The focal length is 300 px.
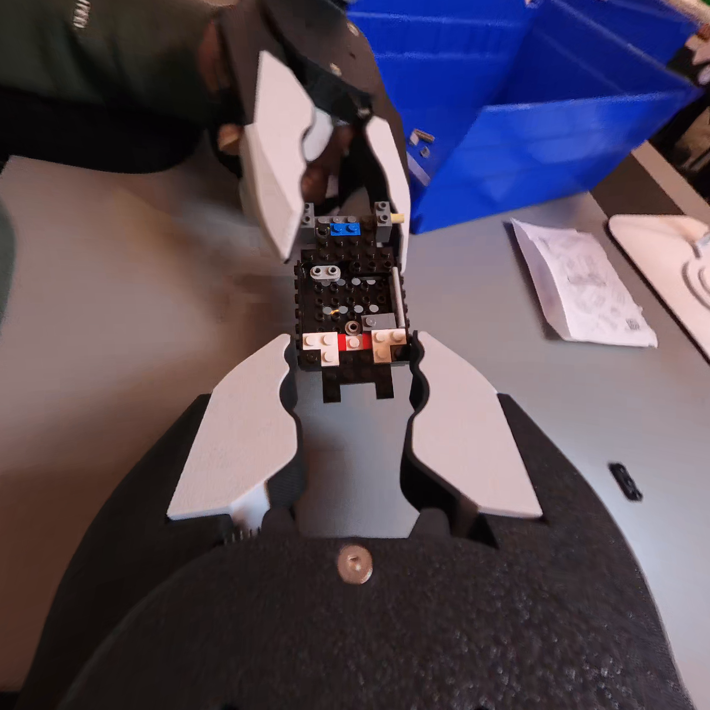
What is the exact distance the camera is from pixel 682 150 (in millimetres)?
2056

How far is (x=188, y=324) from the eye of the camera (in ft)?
0.61

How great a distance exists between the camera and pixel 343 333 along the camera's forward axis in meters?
0.15

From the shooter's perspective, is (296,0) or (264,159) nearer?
(264,159)

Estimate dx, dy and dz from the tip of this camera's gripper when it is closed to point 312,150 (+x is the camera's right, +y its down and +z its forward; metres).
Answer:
(-0.026, -0.118, 0.039)

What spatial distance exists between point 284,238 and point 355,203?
0.09 m

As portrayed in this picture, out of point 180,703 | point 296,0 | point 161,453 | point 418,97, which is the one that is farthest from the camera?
point 418,97

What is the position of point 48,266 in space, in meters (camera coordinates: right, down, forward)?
(-0.193, -0.056, 0.188)

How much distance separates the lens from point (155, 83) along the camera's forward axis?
0.721 ft

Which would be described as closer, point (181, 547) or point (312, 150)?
point (181, 547)

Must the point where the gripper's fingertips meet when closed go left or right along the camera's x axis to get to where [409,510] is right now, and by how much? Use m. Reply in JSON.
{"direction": "right", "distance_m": 0.030}

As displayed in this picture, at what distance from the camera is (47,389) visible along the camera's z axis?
0.511 feet

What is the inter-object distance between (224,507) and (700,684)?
0.26 metres

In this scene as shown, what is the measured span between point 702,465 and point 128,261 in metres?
0.42

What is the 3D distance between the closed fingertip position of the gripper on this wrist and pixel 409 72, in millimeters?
361

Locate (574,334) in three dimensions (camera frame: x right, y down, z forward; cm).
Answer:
(16.6, -1.5, 22.6)

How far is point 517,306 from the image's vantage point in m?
0.25

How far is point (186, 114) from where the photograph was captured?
24.2 centimetres

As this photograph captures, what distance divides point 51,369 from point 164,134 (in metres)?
0.21

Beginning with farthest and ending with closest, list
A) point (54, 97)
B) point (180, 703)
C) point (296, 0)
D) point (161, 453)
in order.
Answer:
point (54, 97) > point (296, 0) > point (161, 453) > point (180, 703)

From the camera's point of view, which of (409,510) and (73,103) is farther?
(73,103)

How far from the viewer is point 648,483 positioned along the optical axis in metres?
0.20

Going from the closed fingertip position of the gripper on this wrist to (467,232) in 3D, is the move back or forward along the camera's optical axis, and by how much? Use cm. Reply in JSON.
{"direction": "forward", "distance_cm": 13.6}

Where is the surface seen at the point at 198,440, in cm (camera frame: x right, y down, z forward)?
(-4.0, 2.2, 7.6)

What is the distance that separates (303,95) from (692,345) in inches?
14.49

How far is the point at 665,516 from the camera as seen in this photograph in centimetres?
18.7

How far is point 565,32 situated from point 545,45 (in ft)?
0.07
